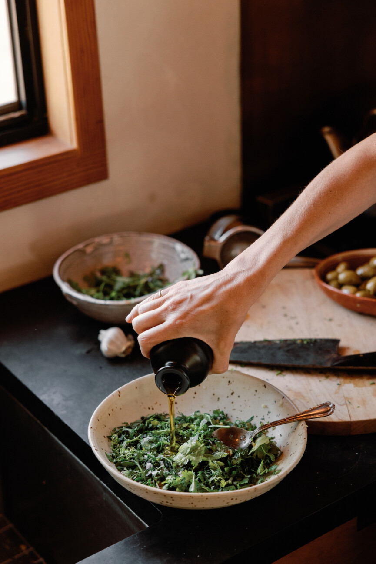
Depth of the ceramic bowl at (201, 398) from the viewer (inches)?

43.0 in

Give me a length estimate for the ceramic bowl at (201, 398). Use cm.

25.2 cm

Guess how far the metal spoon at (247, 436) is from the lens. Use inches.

39.8 in

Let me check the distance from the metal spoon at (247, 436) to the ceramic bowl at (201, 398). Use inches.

4.0 in

